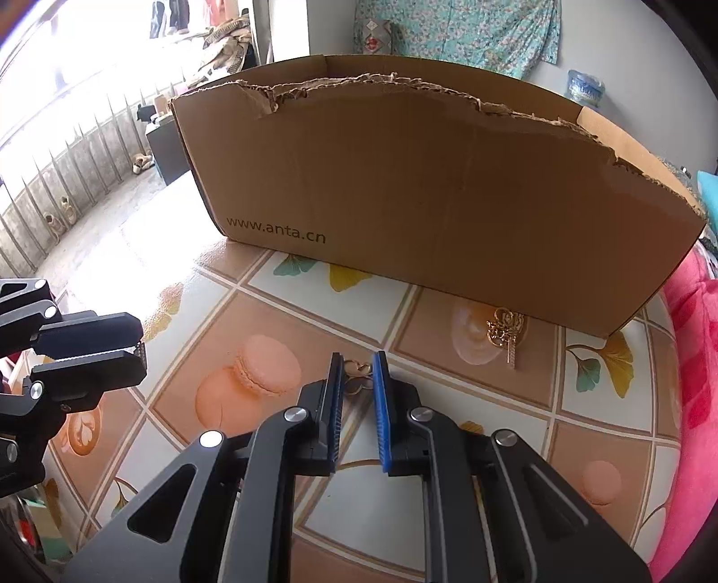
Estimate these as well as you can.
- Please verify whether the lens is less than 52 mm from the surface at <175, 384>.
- no
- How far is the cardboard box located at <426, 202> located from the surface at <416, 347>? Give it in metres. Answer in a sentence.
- The actual distance between the cardboard box located at <426, 202> and the surface at <416, 347> is close to 0.07 m.
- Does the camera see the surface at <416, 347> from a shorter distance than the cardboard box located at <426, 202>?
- no
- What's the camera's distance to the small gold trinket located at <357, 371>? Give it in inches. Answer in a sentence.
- The depth of the small gold trinket located at <357, 371> is 5 in.
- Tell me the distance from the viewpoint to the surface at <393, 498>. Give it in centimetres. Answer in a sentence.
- From the lens, the surface at <393, 498> is about 9 cm away.
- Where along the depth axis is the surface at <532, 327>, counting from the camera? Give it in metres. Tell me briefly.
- The surface at <532, 327> is at a depth of 0.13 m.
